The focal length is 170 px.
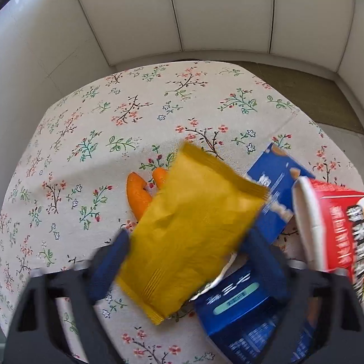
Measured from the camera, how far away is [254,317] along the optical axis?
0.232 ft

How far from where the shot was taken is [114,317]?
11.3 cm

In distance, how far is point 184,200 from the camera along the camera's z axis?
0.10 metres

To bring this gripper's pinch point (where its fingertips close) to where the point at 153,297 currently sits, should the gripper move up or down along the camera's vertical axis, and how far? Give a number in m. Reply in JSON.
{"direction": "down", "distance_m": 0.035}

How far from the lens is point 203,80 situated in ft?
0.70

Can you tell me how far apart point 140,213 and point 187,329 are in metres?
0.11

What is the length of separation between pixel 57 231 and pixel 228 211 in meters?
0.19

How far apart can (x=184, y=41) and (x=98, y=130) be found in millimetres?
677

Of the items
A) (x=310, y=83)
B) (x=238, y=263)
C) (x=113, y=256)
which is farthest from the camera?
(x=310, y=83)

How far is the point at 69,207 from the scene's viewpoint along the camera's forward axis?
16.9 centimetres

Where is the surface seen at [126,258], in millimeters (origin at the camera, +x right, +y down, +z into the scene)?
(-38, 51, 104)

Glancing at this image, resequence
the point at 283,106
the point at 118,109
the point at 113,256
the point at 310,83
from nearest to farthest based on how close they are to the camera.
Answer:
1. the point at 113,256
2. the point at 283,106
3. the point at 118,109
4. the point at 310,83

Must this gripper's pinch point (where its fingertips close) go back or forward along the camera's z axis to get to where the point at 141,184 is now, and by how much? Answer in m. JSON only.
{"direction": "forward", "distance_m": 0.023}

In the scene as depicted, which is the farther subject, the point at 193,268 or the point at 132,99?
the point at 132,99

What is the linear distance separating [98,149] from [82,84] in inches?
24.64

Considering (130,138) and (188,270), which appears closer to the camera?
(188,270)

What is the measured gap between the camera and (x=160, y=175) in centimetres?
14.5

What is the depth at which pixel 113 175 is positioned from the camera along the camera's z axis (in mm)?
169

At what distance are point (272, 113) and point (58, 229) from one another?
284mm

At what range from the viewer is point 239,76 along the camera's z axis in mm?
206

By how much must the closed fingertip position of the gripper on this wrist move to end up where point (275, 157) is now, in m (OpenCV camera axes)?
(0.073, -0.060, 0.003)

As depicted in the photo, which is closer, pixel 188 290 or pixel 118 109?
pixel 188 290

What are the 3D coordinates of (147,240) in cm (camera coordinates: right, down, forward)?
(-2.2, 3.7, 10.3)

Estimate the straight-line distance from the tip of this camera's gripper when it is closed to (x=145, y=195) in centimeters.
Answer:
4.8

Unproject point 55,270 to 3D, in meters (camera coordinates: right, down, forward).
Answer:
(-0.149, 0.100, 0.140)

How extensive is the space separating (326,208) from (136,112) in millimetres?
216

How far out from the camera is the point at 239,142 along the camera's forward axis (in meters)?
0.16
